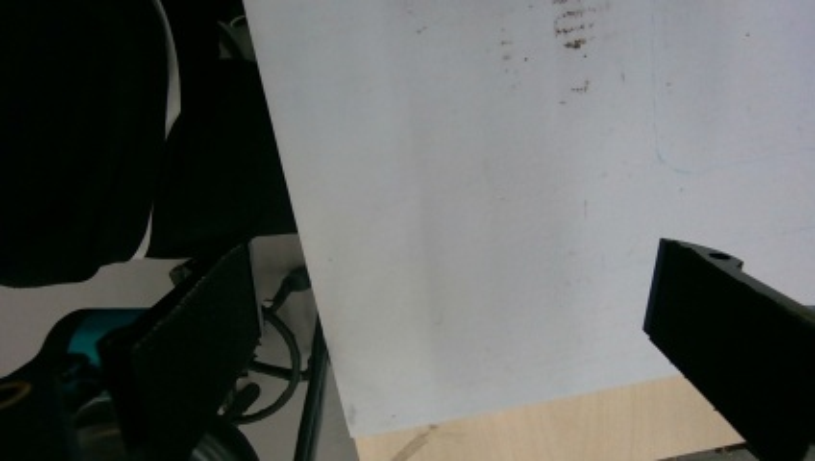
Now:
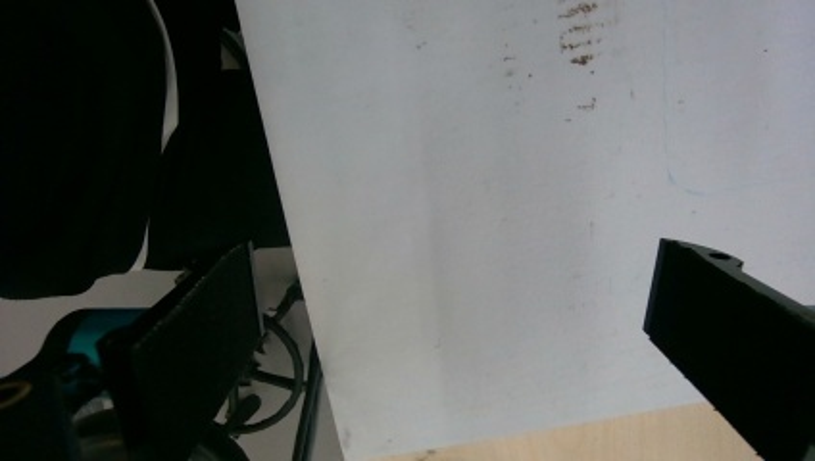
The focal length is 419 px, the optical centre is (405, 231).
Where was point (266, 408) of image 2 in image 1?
[263, 398]
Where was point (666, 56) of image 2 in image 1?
[654, 40]
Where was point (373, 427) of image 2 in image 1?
[378, 403]
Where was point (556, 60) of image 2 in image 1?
[551, 44]
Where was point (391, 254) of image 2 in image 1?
[393, 234]
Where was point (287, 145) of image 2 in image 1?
[292, 128]
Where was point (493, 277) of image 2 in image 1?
[491, 255]
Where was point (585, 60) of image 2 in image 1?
[578, 44]
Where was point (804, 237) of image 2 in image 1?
[784, 213]
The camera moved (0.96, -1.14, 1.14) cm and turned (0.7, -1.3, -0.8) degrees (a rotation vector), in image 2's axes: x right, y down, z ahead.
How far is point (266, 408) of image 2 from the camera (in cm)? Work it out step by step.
Same point in image 1: (263, 398)
Lens distortion: small
Corrected for the turn = (263, 398) rotated by (-0.7, 1.3, 0.8) degrees = (271, 401)
Disparity in y = 401 - 408 = -7 px, too small to triangulate
Depth by eye ≈ 102.6 cm
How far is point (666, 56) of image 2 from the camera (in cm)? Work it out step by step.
Same point in image 1: (654, 40)
Lens distortion: small
Corrected for the turn = (654, 40) rotated by (-0.7, 1.3, 0.8) degrees = (668, 47)
Disparity in y = 47 - 56 = -9 px, too small to triangulate
Depth by eye ≈ 30.6 cm
